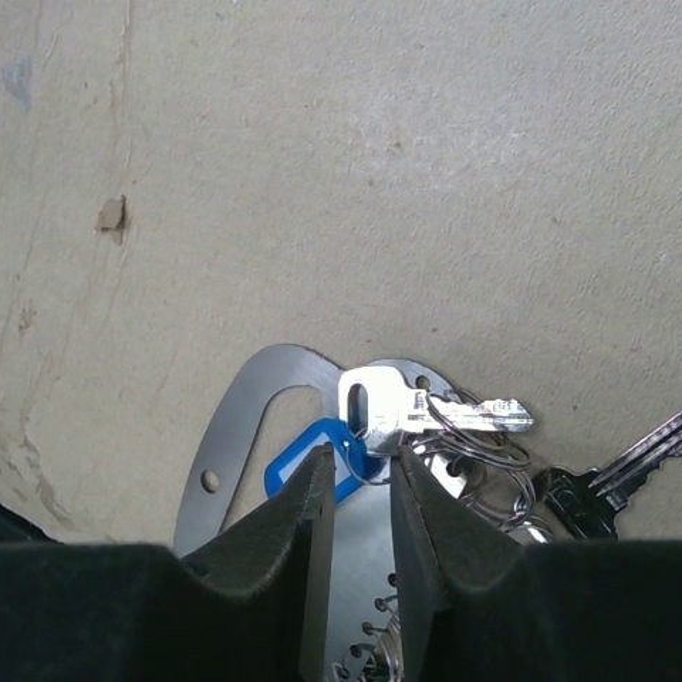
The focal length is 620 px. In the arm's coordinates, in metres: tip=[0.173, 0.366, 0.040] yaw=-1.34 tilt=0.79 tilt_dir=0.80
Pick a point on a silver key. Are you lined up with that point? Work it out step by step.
Silver key: at (391, 415)
Going straight down, the gripper lands at: (393, 439)
Gap right in the image ≈ -0.001 m
Gap up in the image ≈ 0.006 m
Image right, in the arm's axes = (cos(yaw), sin(yaw)) = (cos(-1.34), sin(-1.34)) = (0.229, -0.973)
Image up, in the arm's axes = (-sin(yaw), cos(yaw)) = (0.973, 0.229)
Move = gap right × image right + gap up × image up = -0.001 × (0.229, -0.973) + 0.006 × (0.973, 0.229) = (0.006, 0.002) m
New position = tip + move = (0.173, 0.366) + (0.006, 0.002) = (0.179, 0.368) m
Length of the move = √(0.006² + 0.002²) = 0.006 m
Lined up (within 0.02 m)? 0.006 < 0.02, so yes
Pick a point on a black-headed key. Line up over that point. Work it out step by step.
Black-headed key: at (587, 496)
Going straight down, the gripper lands at: (393, 439)
Gap right in the image ≈ 0.048 m
Gap up in the image ≈ -0.010 m
Image right, in the arm's axes = (cos(yaw), sin(yaw)) = (cos(-1.34), sin(-1.34)) = (0.229, -0.973)
Image up, in the arm's axes = (-sin(yaw), cos(yaw)) = (0.973, 0.229)
Move = gap right × image right + gap up × image up = 0.048 × (0.229, -0.973) + (-0.010) × (0.973, 0.229) = (0.001, -0.049) m
New position = tip + move = (0.173, 0.366) + (0.001, -0.049) = (0.174, 0.317) m
Length of the move = √(0.001² + (-0.049)²) = 0.049 m
Lined up already (within 0.02 m)? 0.049 ≥ 0.02, so no
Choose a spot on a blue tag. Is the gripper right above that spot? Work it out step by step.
Blue tag: at (327, 429)
Going straight down, the gripper lands at: (393, 439)
Gap right in the image ≈ -0.021 m
Gap up in the image ≈ -0.001 m
Image right, in the arm's axes = (cos(yaw), sin(yaw)) = (cos(-1.34), sin(-1.34)) = (0.229, -0.973)
Image up, in the arm's axes = (-sin(yaw), cos(yaw)) = (0.973, 0.229)
Move = gap right × image right + gap up × image up = -0.021 × (0.229, -0.973) + (-0.001) × (0.973, 0.229) = (-0.006, 0.020) m
New position = tip + move = (0.173, 0.366) + (-0.006, 0.020) = (0.167, 0.386) m
Length of the move = √((-0.006)² + 0.020²) = 0.021 m
Lined up (within 0.02 m)? 0.021 ≥ 0.02, so no
